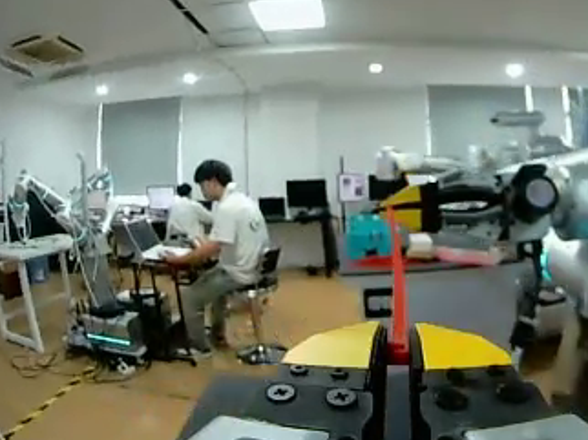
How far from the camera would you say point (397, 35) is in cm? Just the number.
343

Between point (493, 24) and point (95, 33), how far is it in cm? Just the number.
383

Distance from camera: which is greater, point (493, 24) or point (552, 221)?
point (493, 24)

